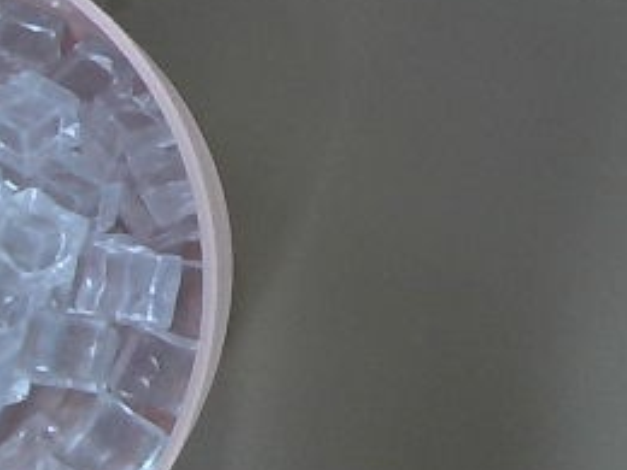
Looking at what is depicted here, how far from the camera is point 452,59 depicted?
379 millimetres

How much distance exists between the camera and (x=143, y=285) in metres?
0.349

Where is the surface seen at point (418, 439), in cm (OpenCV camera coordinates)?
(3.6, 7.0, 39.0)

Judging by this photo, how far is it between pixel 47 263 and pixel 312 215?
90mm

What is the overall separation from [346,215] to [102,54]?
9.8 centimetres

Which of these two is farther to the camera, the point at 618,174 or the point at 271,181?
the point at 271,181

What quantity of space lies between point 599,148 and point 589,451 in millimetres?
103

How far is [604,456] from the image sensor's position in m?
0.375

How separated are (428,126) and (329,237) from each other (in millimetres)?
52

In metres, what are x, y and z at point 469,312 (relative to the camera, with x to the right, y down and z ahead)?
(0.053, 0.027, 0.383)

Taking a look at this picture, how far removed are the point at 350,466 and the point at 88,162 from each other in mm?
137

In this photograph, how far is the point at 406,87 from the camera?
38.4cm

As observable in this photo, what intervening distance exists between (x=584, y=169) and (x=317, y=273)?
0.327ft

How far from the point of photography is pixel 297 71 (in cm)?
39.3

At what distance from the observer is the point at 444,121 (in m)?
0.381

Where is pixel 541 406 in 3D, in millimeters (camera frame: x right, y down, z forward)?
(77, 58, 379)

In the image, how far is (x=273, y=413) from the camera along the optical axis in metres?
0.402

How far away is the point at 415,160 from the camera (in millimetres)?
385

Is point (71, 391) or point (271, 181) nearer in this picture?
point (71, 391)

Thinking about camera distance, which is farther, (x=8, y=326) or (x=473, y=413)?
(x=473, y=413)

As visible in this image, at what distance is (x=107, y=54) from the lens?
354 millimetres
